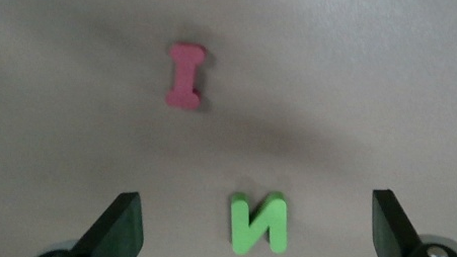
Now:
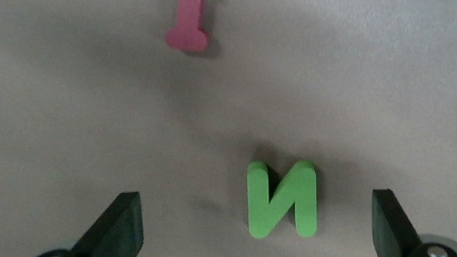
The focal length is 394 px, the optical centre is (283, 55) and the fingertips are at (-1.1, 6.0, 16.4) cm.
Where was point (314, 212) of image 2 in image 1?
[285, 235]
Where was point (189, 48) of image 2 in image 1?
[185, 106]
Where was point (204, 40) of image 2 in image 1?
[197, 101]
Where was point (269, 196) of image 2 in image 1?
[249, 221]
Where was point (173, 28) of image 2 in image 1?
[171, 91]
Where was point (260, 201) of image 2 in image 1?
[242, 225]
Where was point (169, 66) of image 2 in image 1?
[168, 120]
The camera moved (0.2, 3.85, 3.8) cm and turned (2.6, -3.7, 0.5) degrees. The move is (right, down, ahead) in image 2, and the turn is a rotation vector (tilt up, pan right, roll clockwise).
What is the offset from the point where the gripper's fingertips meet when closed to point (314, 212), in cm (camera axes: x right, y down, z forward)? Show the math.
In image 1: (285, 235)
Lens distortion: small
With the camera's turn undone = (285, 235) rotated by (-2.6, 3.7, -0.5) degrees = (313, 257)
Disparity in y = 257 − 212 = 45 px
Pixels from centre = 257 − 55 = 202 px
Depth = (focal length × move down − pixels from centre × move ahead) ÷ disparity = (394 × 3.85 − 202 × 3.8) ÷ 45 = (1516.9 − 767.6) ÷ 45 = 749.3 ÷ 45 = 16.7 cm
Right of the camera = (x − centre x) × depth ÷ focal length = (314 − 283) × 16.7 ÷ 394 = 1.3 cm
Down from the camera = (y − centre y) × depth ÷ focal length = (212 − 55) × 16.7 ÷ 394 = 6.7 cm
From the fingertips = (right, down, depth) − fingertips = (1.3, 6.7, 16.7) − (-1.1, 6.0, 16.4) = (2.4, 0.7, 0.3) cm
Would closing now pinch that exact spot? maybe
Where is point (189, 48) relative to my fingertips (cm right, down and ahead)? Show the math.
In image 1: (185, 106)
Lens distortion: small
With the camera's turn undone = (185, 106) rotated by (-2.6, 3.7, -0.5) degrees = (212, 124)
Disparity in y = 124 − 48 = 76 px
Pixels from centre = 124 − 55 = 69 px
Depth = (focal length × move down − pixels from centre × move ahead) ÷ disparity = (394 × 3.85 − 69 × 3.8) ÷ 76 = (1516.9 − 262.2) ÷ 76 = 1254.7 ÷ 76 = 16.5 cm
Right of the camera = (x − centre x) × depth ÷ focal length = (189 − 283) × 16.5 ÷ 394 = -3.9 cm
Down from the camera = (y − centre y) × depth ÷ focal length = (48 − 55) × 16.5 ÷ 394 = -0.3 cm
From the fingertips = (right, down, depth) − fingertips = (-3.9, -0.3, 16.5) − (-1.1, 6.0, 16.4) = (-2.8, -6.3, 0.1) cm
Would closing now pinch that exact spot? no
